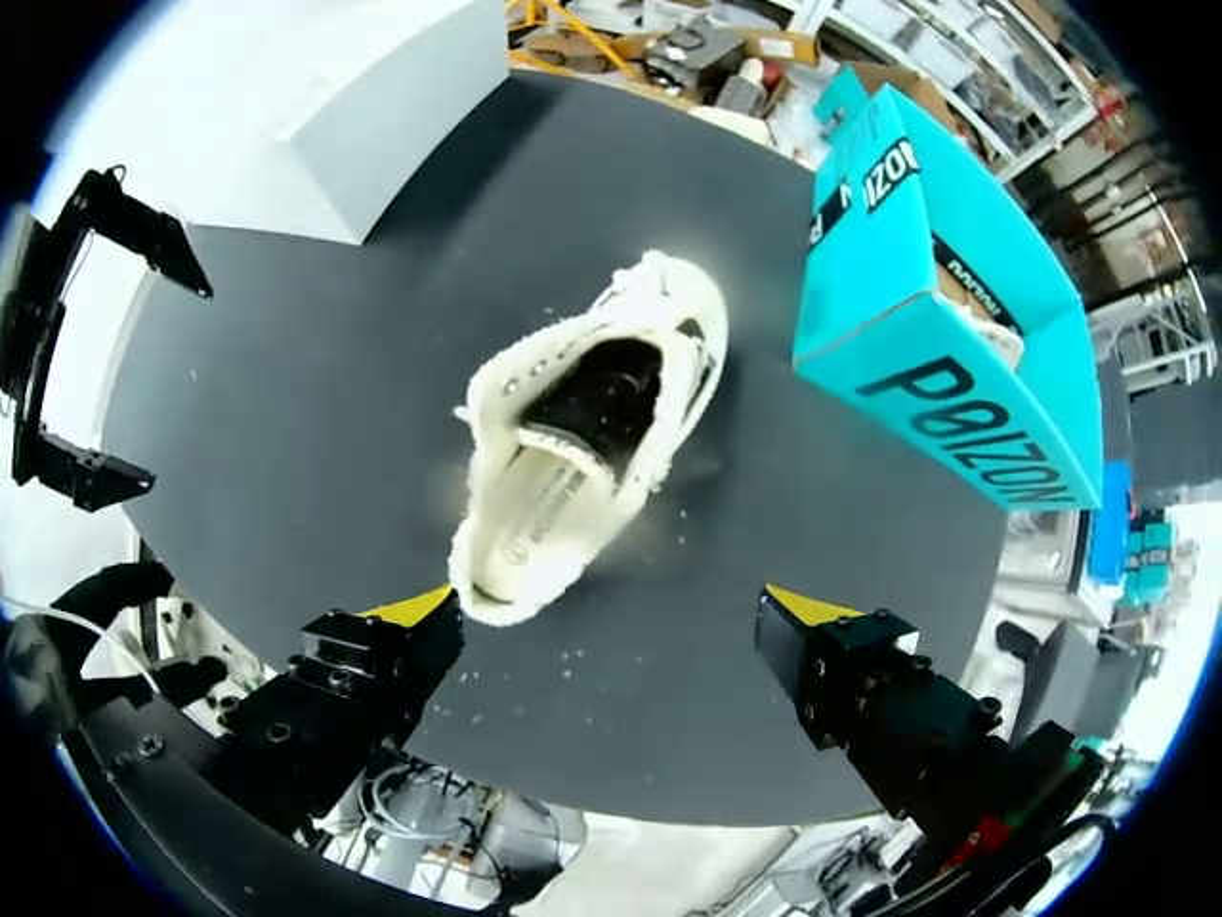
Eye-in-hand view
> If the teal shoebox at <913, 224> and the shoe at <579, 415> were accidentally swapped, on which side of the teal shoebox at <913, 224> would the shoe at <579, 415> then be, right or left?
right
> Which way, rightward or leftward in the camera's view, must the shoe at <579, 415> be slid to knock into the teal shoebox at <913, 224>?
rightward
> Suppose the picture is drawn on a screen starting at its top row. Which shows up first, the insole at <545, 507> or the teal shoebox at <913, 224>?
the teal shoebox
